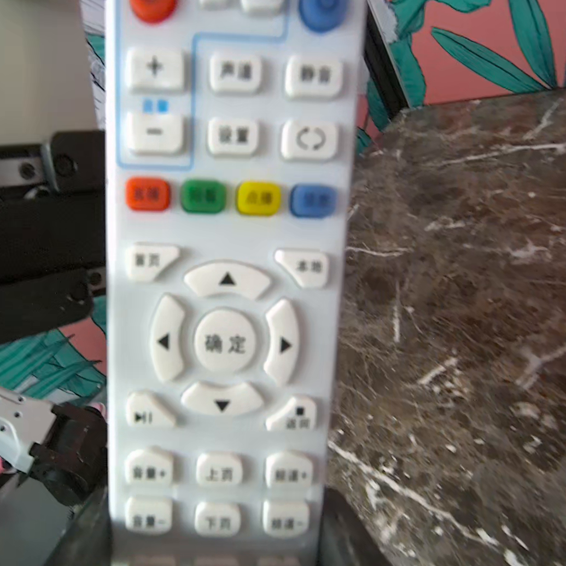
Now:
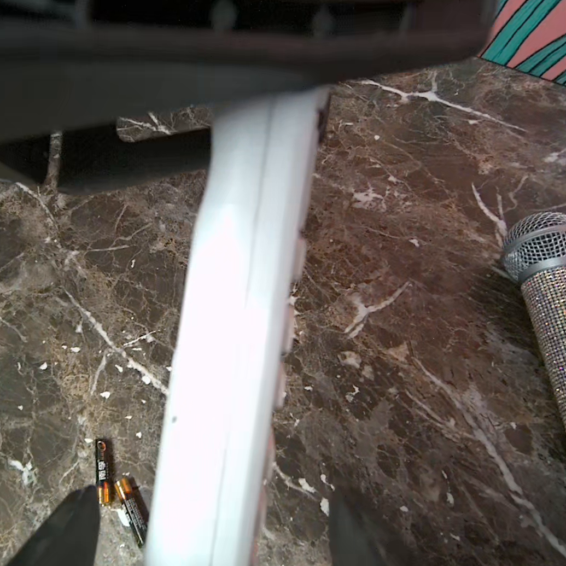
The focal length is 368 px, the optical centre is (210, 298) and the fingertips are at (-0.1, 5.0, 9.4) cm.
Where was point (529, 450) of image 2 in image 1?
out of view
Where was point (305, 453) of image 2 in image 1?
[483, 504]
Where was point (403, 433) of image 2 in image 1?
out of view
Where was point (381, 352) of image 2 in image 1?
[564, 401]
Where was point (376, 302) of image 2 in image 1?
[551, 350]
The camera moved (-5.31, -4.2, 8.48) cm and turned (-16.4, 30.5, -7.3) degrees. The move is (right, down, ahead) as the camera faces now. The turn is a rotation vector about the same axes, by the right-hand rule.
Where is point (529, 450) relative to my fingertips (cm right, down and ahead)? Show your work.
Match in image 1: out of view, so can't triangulate
Depth ≈ 23.6 cm
Right of the camera ≈ 20.5 cm
Down from the camera ≈ 9.1 cm
From the fingertips = (right, down, depth) - fingertips = (20.5, 9.1, 23.6) - (-0.1, 5.0, 9.4) = (20.6, 4.1, 14.2) cm
Between the fingers? no
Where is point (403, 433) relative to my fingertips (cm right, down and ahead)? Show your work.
Match in image 1: out of view, so can't triangulate
Depth ≈ 25.4 cm
Right of the camera ≈ 13.3 cm
Down from the camera ≈ 8.7 cm
From the fingertips = (right, down, depth) - fingertips = (13.3, 8.7, 25.4) - (-0.1, 5.0, 9.4) = (13.4, 3.7, 16.0) cm
Between the fingers? no
